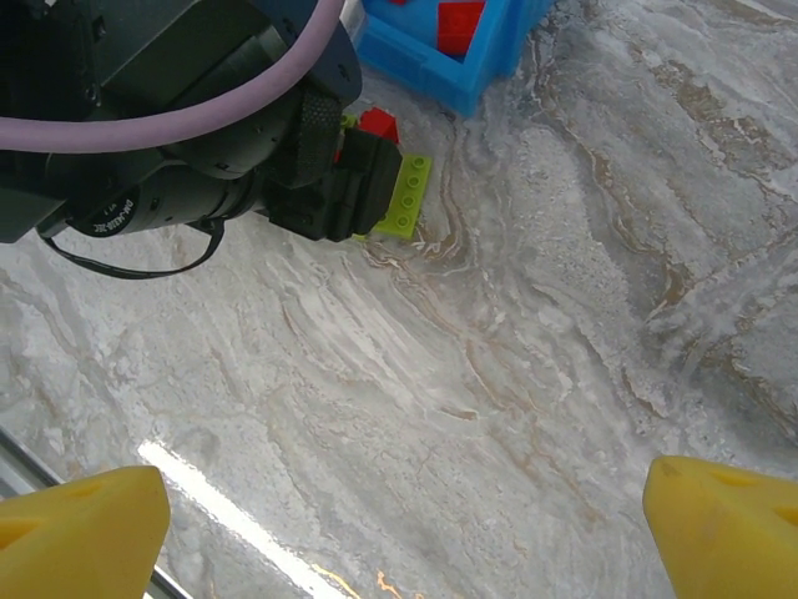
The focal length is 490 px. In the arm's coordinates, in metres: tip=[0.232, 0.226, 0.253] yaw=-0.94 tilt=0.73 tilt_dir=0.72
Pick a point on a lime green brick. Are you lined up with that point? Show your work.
Lime green brick: at (400, 219)
Spot straight below the gripper: (435, 455)
Offset right in the picture ≈ -0.017 m
Offset up in the picture ≈ 0.163 m
Picture right, in the arm's axes = (cos(yaw), sin(yaw)) = (cos(-0.94), sin(-0.94)) = (0.590, -0.808)
Picture up, in the arm's axes = (-sin(yaw), cos(yaw)) = (0.808, 0.590)
Move = offset right × picture right + offset up × picture up = -0.017 × (0.590, -0.808) + 0.163 × (0.808, 0.590) = (0.122, 0.110) m
New position = tip + move = (0.232, 0.226) + (0.122, 0.110) = (0.354, 0.336) m
Distance to move = √(0.122² + 0.110²) = 0.164 m
Lined up (within 0.02 m)? 0.164 ≥ 0.02, so no
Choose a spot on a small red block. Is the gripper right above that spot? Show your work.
Small red block: at (458, 18)
Spot straight below the gripper: (435, 455)
Offset right in the picture ≈ 0.032 m
Offset up in the picture ≈ 0.320 m
Picture right, in the arm's axes = (cos(yaw), sin(yaw)) = (cos(-0.94), sin(-0.94)) = (0.590, -0.808)
Picture up, in the arm's axes = (-sin(yaw), cos(yaw)) = (0.808, 0.590)
Move = offset right × picture right + offset up × picture up = 0.032 × (0.590, -0.808) + 0.320 × (0.808, 0.590) = (0.277, 0.163) m
New position = tip + move = (0.232, 0.226) + (0.277, 0.163) = (0.509, 0.389) m
Distance to move = √(0.277² + 0.163²) = 0.321 m
Lined up (within 0.02 m)? 0.321 ≥ 0.02, so no
